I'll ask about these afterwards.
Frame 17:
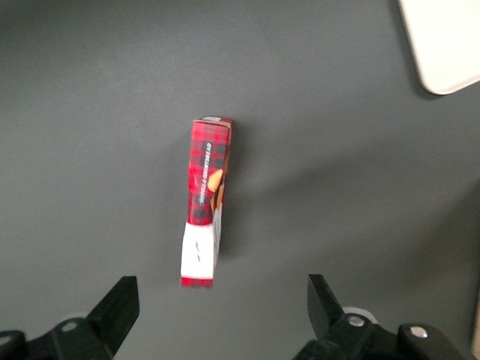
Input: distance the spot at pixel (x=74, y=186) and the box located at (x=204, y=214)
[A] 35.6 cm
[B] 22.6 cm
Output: B
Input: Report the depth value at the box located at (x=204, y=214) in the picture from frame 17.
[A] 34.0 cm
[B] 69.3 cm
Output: A
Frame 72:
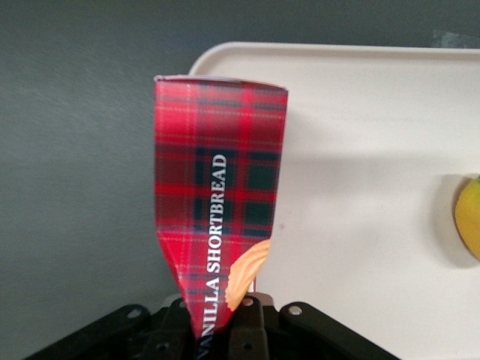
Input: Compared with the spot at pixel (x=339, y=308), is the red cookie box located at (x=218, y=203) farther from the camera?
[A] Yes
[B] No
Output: B
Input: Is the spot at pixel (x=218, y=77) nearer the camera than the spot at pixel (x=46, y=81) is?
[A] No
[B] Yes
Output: B
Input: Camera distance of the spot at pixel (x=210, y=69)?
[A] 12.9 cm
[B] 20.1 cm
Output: B
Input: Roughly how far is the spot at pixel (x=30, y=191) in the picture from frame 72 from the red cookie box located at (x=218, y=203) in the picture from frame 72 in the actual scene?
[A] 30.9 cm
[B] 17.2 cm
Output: B
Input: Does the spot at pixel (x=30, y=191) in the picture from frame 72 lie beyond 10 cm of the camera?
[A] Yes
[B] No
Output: A
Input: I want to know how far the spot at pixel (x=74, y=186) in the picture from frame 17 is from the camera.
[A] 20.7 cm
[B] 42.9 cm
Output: B
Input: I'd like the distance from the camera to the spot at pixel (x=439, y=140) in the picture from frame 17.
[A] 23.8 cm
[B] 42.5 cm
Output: B
